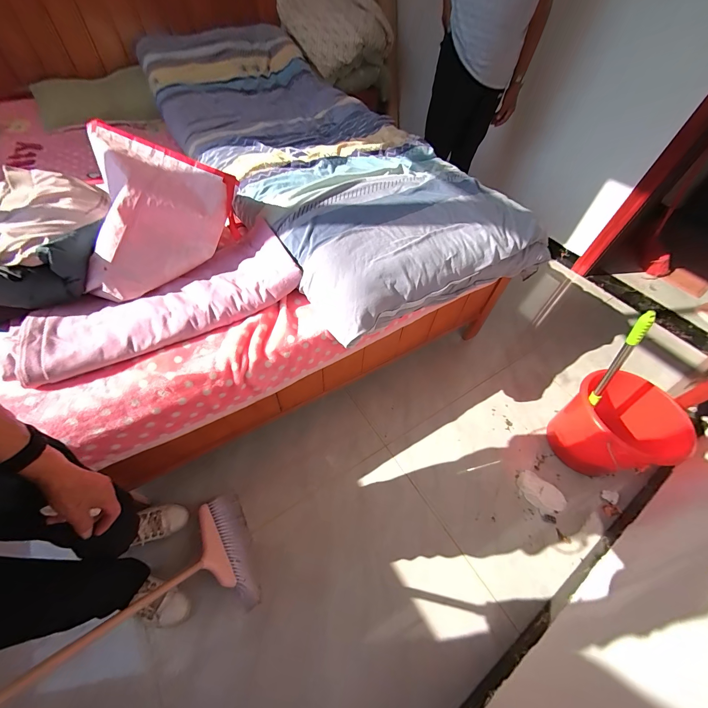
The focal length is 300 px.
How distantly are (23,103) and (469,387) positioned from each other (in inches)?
90.80

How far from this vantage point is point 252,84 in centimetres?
130.4

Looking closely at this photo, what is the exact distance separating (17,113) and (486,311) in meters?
2.226

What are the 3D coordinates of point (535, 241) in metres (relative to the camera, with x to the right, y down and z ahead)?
(0.558, -0.346, 0.931)

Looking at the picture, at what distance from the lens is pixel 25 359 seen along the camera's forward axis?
553 millimetres

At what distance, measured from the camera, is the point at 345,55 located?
1.400m

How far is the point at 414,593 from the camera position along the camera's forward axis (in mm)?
824

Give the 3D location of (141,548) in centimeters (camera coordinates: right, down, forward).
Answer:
(-54.4, 49.8, 77.5)

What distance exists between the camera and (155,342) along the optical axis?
633 mm

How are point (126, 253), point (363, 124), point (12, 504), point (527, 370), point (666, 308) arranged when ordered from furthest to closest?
1. point (666, 308)
2. point (527, 370)
3. point (363, 124)
4. point (126, 253)
5. point (12, 504)

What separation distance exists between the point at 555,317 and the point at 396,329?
1339mm

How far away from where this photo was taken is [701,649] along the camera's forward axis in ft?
1.601

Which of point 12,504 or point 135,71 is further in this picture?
point 135,71

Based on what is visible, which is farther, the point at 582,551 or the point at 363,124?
the point at 363,124

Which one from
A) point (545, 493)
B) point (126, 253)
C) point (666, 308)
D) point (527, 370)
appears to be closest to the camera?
point (126, 253)

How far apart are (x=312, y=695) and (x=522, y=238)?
1357 mm

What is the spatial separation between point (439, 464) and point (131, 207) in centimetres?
108.8

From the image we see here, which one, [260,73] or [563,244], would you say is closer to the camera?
[260,73]

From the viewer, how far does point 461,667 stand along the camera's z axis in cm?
74.6

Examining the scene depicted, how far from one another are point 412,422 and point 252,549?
2.083ft

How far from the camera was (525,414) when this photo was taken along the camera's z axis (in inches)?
45.55

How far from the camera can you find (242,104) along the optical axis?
1248 mm

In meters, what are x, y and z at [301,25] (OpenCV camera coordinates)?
(-0.248, -1.552, 1.429)
